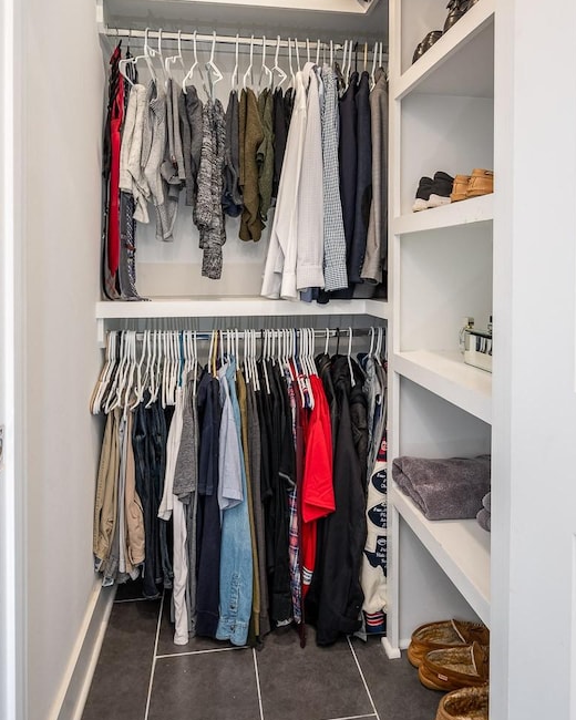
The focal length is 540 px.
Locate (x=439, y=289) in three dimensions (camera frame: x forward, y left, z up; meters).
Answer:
(1.68, -0.48, 0.22)

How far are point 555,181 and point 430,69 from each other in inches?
33.8

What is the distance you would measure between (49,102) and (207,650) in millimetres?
1655

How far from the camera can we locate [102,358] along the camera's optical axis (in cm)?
192

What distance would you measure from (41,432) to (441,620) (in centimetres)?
139

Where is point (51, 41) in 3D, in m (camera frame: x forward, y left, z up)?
(1.22, 0.55, 0.74)

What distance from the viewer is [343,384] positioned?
6.12ft

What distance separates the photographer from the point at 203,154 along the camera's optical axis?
178cm

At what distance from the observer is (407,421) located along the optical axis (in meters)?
1.71

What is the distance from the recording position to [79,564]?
1602 mm

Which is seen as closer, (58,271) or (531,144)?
(531,144)

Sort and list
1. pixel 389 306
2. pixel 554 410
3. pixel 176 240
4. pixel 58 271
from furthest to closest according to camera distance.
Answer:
pixel 176 240
pixel 389 306
pixel 58 271
pixel 554 410

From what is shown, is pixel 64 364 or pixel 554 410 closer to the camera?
pixel 554 410

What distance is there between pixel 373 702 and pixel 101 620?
3.01ft

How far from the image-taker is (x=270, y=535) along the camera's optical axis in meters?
1.86

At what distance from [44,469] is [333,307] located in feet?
3.47

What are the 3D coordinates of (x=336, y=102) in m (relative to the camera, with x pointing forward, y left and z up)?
(1.74, -0.16, 0.86)

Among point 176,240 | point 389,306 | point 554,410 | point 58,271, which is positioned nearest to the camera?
point 554,410

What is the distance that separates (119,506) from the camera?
6.07 ft

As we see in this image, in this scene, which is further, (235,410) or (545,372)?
(235,410)

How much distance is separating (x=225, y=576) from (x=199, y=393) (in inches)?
23.4

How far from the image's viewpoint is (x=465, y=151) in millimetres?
1680

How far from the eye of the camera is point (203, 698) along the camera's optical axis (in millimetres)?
1590
